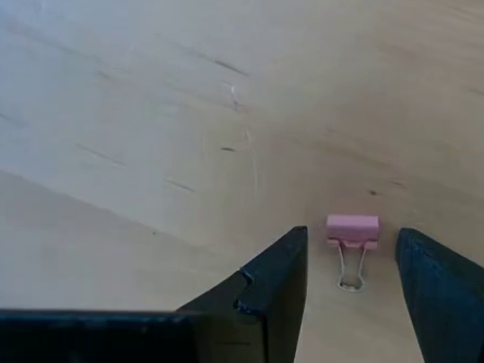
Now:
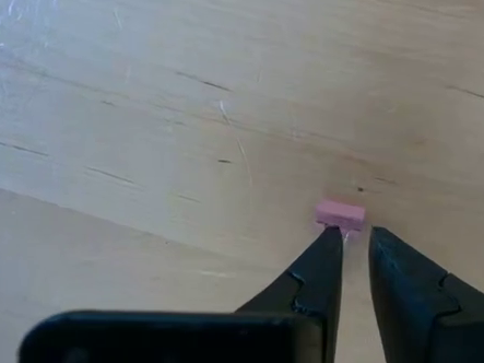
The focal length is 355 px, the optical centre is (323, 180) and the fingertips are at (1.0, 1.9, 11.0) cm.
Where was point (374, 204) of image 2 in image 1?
[388, 210]
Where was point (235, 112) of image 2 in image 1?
[246, 98]
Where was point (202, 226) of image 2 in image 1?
[196, 222]
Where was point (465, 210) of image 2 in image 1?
[481, 223]
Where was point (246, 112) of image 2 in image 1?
[258, 99]
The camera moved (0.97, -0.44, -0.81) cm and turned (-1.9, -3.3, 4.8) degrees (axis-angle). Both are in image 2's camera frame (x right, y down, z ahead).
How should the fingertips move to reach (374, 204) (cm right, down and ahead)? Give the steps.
In image 1: (388, 210)
Lens distortion: small
Corrected for the turn = (388, 210) rotated by (1.9, 3.3, -4.8) degrees = (411, 192)
Disparity in x = 411 - 374 = 37 px
Pixels from centre = 411 - 323 = 88 px
Depth = (focal length * move right - pixels from centre * move ahead) / disparity = (355 * 0.97 - 88 * (-0.81)) / 37 = (344.35 - (-71.28)) / 37 = 415.63 / 37 = 11.2 cm
Right of the camera = (x - centre x) * depth / focal length = (374 - 323) * 11.2 / 355 = 1.6 cm
Down from the camera = (y - centre y) * depth / focal length = (204 - 180) * 11.2 / 355 = 0.8 cm
Offset = (right, down, depth) - fingertips = (1.6, 0.8, 11.2) - (1.0, 1.9, 11.0) = (0.6, -1.1, 0.2) cm
Would the fingertips close on that exact spot? maybe
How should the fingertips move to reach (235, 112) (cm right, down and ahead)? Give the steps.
In image 1: (246, 98)
Lens distortion: small
Corrected for the turn = (246, 98) rotated by (1.9, 3.3, -4.8) degrees = (260, 92)
Disparity in x = 260 - 235 = 25 px
Pixels from centre = 260 - 323 = -63 px
Depth = (focal length * move right - pixels from centre * move ahead) / disparity = (355 * 0.97 - (-63) * (-0.81)) / 25 = (344.35 - 51.03) / 25 = 293.32 / 25 = 11.7 cm
Right of the camera = (x - centre x) * depth / focal length = (235 - 323) * 11.7 / 355 = -2.9 cm
Down from the camera = (y - centre y) * depth / focal length = (112 - 180) * 11.7 / 355 = -2.2 cm
Offset = (right, down, depth) - fingertips = (-2.9, -2.2, 11.7) - (1.0, 1.9, 11.0) = (-3.9, -4.1, 0.7) cm
Would the fingertips close on that exact spot? no
